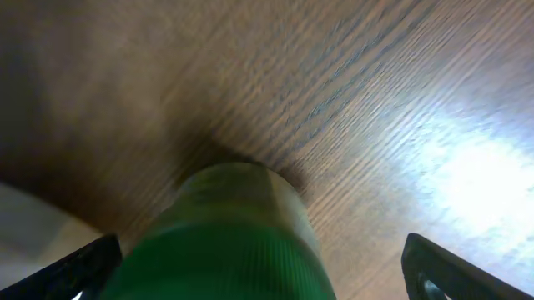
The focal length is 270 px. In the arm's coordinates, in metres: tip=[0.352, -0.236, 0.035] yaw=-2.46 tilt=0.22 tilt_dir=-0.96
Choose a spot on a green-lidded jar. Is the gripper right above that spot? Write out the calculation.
Green-lidded jar: pixel (225, 242)
Spot straight below the gripper: (263, 201)
Offset right in the picture ≈ -0.008 m
Offset up in the picture ≈ 0.020 m, ignoring height (the point only appears below the landing spot because of the viewpoint)
Picture right, in the arm's axes = (cos(yaw), sin(yaw)) = (cos(-2.46), sin(-2.46)) = (-0.777, -0.630)
Picture up, in the arm's axes = (-sin(yaw), cos(yaw)) = (0.630, -0.777)
Move = offset right * picture right + offset up * picture up = -0.008 * (-0.777, -0.630) + 0.020 * (0.630, -0.777) = (0.019, -0.010) m
Target = tip + move = (0.352, -0.236) + (0.019, -0.010) = (0.371, -0.246) m
Length of the move = sqrt(0.019^2 + (-0.010)^2) = 0.021 m
Lined up (within 0.02 m)? 0.021 >= 0.02, so no
